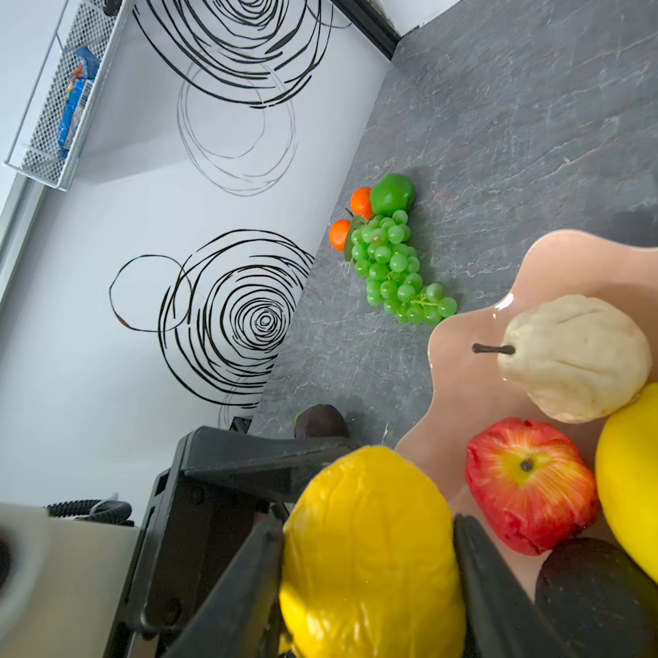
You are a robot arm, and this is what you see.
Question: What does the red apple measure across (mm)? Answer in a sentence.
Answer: The estimated width of the red apple is 57 mm.

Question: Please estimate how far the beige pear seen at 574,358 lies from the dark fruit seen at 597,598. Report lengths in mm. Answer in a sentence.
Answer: The 3D distance between the beige pear and the dark fruit seen at 597,598 comes to 95 mm.

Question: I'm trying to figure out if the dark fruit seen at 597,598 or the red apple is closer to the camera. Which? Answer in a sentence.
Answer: Between the dark fruit seen at 597,598 and the red apple, the one closer to the camera is the dark fruit.

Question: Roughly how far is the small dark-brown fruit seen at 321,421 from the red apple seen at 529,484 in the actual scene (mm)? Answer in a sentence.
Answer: The actual distance between the small dark-brown fruit seen at 321,421 and the red apple is close to 253 mm.

